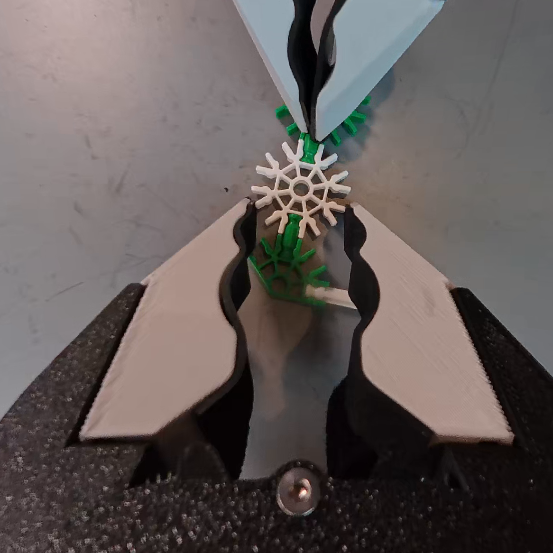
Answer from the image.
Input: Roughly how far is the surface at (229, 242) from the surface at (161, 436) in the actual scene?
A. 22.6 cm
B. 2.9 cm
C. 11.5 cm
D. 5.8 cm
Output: D. 5.8 cm
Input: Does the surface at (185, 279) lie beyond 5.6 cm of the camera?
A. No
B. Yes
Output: B. Yes
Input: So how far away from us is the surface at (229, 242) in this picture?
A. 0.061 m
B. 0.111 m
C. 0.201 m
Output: B. 0.111 m
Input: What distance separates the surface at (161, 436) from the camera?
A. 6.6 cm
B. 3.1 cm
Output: A. 6.6 cm
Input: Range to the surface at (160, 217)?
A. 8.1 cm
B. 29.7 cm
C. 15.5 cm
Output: C. 15.5 cm
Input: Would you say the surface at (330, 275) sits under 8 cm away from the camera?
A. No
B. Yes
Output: A. No
